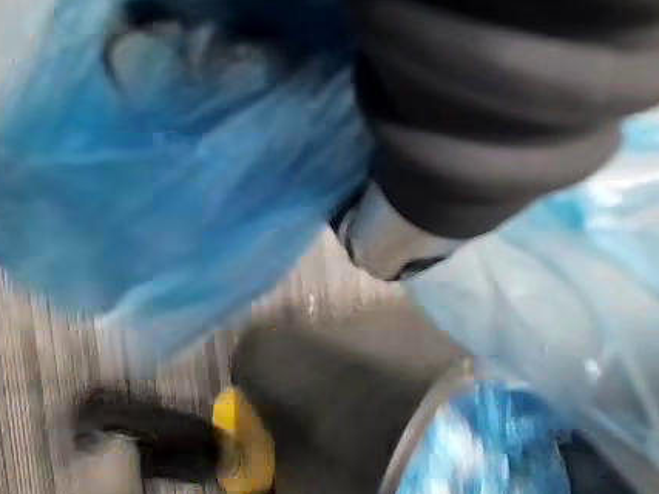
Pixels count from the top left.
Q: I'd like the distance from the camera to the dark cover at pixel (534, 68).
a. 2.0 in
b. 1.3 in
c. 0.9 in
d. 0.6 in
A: a
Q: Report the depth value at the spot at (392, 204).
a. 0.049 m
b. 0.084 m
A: b
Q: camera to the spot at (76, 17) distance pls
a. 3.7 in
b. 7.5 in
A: a
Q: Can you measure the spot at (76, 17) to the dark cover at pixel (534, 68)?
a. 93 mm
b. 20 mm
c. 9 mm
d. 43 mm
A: a
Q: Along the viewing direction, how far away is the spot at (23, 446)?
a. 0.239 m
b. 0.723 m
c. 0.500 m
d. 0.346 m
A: c
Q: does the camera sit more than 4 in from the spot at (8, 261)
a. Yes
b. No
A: a
